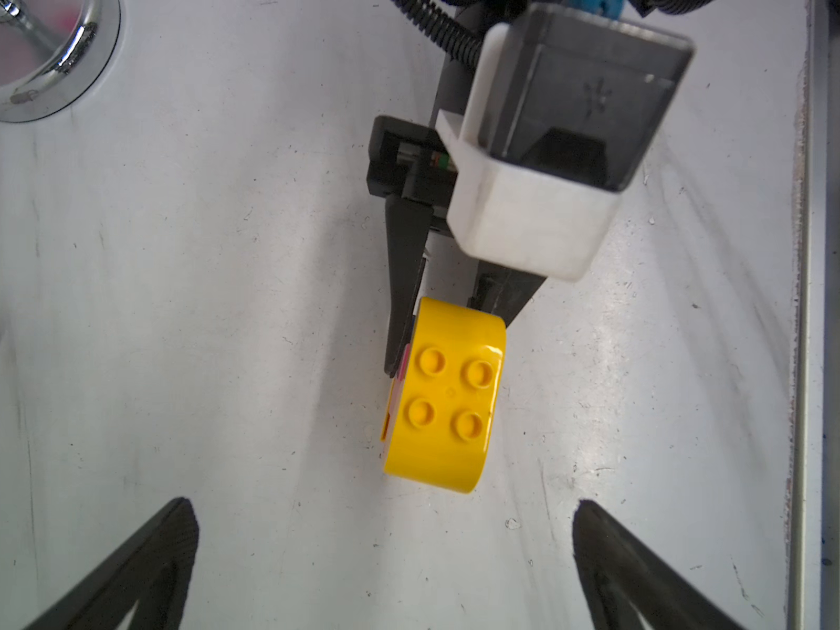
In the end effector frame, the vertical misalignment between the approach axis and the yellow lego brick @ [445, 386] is 1.2 cm up.
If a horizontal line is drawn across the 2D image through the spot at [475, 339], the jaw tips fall below it.
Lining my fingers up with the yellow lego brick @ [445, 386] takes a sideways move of 2.0 cm to the right.
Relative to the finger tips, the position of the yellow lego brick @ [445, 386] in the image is higher.
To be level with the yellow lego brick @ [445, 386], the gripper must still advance 3.8 cm.
